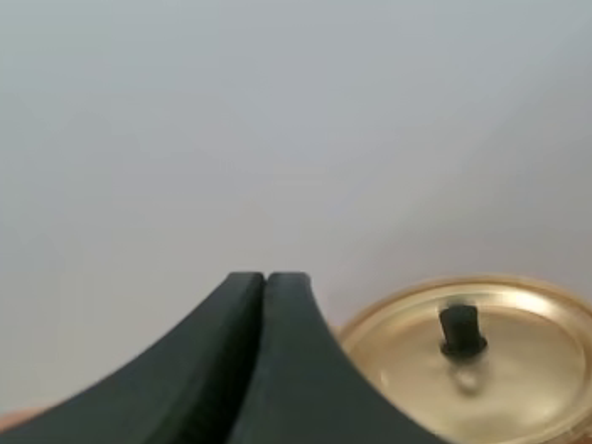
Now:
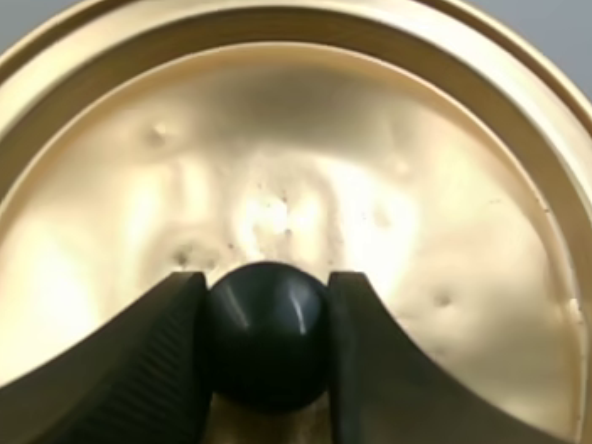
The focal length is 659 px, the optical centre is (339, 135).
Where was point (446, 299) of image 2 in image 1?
out of view
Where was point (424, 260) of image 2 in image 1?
out of view
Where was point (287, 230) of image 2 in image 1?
out of view
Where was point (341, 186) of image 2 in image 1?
out of view
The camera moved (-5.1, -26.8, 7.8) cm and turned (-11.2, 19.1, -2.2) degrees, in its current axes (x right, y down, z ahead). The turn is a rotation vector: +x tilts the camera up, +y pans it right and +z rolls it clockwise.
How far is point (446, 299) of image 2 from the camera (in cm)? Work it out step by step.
Match in image 1: out of view, so can't triangulate
Depth ≈ 14.6 cm
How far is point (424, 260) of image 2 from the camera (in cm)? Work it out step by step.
Match in image 1: out of view, so can't triangulate
Depth ≈ 14.8 cm
